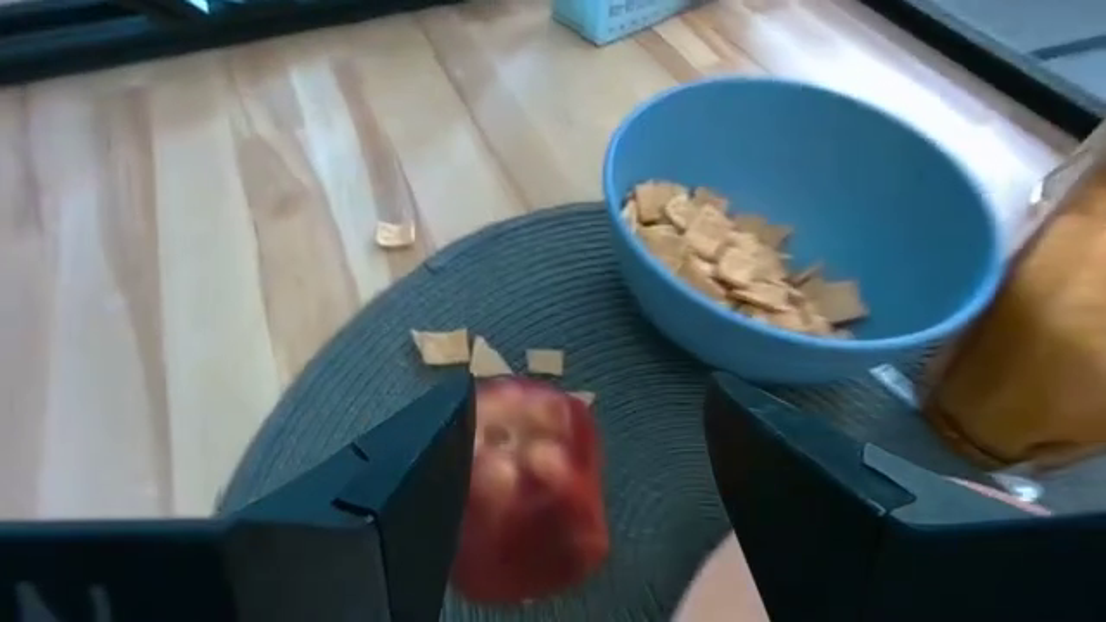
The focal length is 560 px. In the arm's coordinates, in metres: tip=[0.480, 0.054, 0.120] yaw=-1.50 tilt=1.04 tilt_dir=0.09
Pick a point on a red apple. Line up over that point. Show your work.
Red apple: at (536, 541)
Spot straight below the gripper: (597, 502)
Offset right in the image ≈ -0.017 m
Offset up in the image ≈ -0.009 m
Image right, in the arm's axes = (cos(yaw), sin(yaw)) = (cos(-1.50), sin(-1.50)) = (0.071, -0.997)
Image up, in the arm's axes = (-sin(yaw), cos(yaw)) = (0.997, 0.071)
Move = offset right × image right + offset up × image up = -0.017 × (0.071, -0.997) + (-0.009) × (0.997, 0.071) = (-0.010, 0.016) m
New position = tip + move = (0.480, 0.054) + (-0.010, 0.016) = (0.470, 0.070) m
Length of the move = √((-0.010)² + 0.016²) = 0.019 m
Already lined up (within 0.02 m)? 0.019 < 0.02, so yes
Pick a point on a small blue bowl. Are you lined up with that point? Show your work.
Small blue bowl: at (816, 163)
Spot straight below the gripper: (597, 502)
Offset right in the image ≈ 0.114 m
Offset up in the image ≈ 0.170 m
Image right, in the arm's axes = (cos(yaw), sin(yaw)) = (cos(-1.50), sin(-1.50)) = (0.071, -0.997)
Image up, in the arm's axes = (-sin(yaw), cos(yaw)) = (0.997, 0.071)
Move = offset right × image right + offset up × image up = 0.114 × (0.071, -0.997) + 0.170 × (0.997, 0.071) = (0.178, -0.102) m
New position = tip + move = (0.480, 0.054) + (0.178, -0.102) = (0.658, -0.048) m
Length of the move = √(0.178² + (-0.102)²) = 0.205 m
Lined up (within 0.02 m)? 0.205 ≥ 0.02, so no
